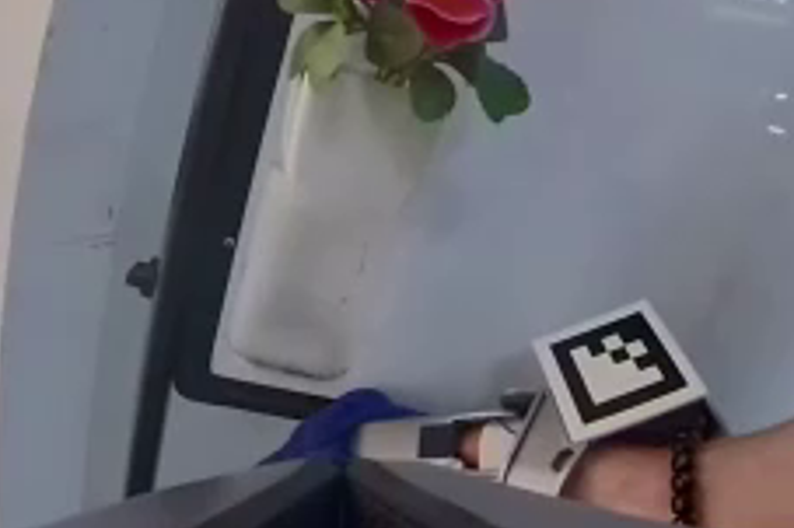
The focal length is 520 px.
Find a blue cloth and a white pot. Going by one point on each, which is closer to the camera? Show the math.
Blue cloth: pixel (327, 438), depth ≈ 31.9 cm
White pot: pixel (355, 152), depth ≈ 22.9 cm
Compare the depths: 22.9 < 31.9
Closer to the camera: white pot
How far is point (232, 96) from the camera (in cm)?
27.4
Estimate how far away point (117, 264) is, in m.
0.470
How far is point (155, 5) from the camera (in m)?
0.421
